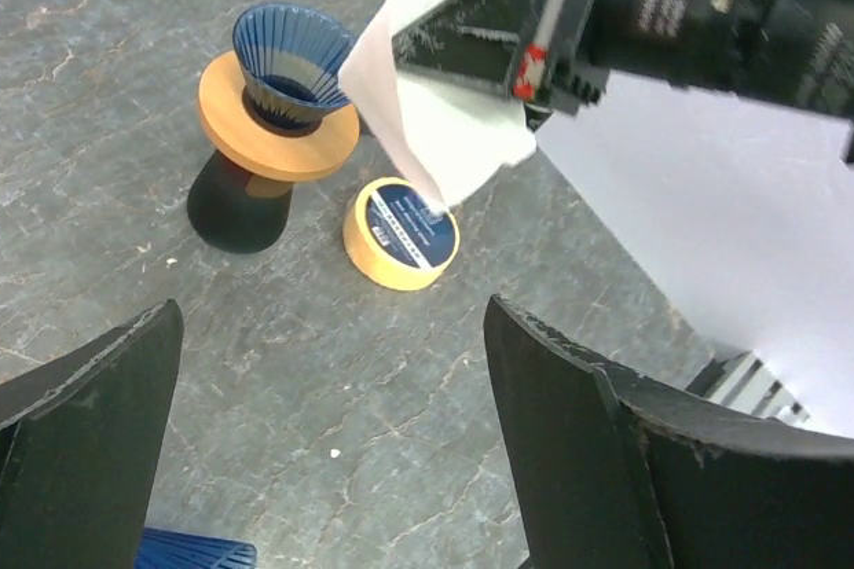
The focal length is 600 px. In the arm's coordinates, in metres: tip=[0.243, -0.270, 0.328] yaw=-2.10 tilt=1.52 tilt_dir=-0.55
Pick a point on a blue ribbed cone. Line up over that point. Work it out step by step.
Blue ribbed cone: pixel (293, 43)
Going straight down, the gripper lands at: (167, 535)
Gap right in the image ≈ 0.017 m
Gap up in the image ≈ 0.292 m
Image right, in the arm's axes = (cos(yaw), sin(yaw)) = (cos(-2.10), sin(-2.10)) = (-0.505, -0.863)
Image up, in the arm's axes = (-sin(yaw), cos(yaw)) = (0.863, -0.505)
Move = gap right * image right + gap up * image up = 0.017 * (-0.505, -0.863) + 0.292 * (0.863, -0.505) = (0.243, -0.162) m
New position = tip + move = (0.243, -0.270) + (0.243, -0.162) = (0.486, -0.432) m
Length of the move = sqrt(0.243^2 + (-0.162)^2) = 0.292 m
Already lined up (within 0.02 m)? 0.292 >= 0.02, so no
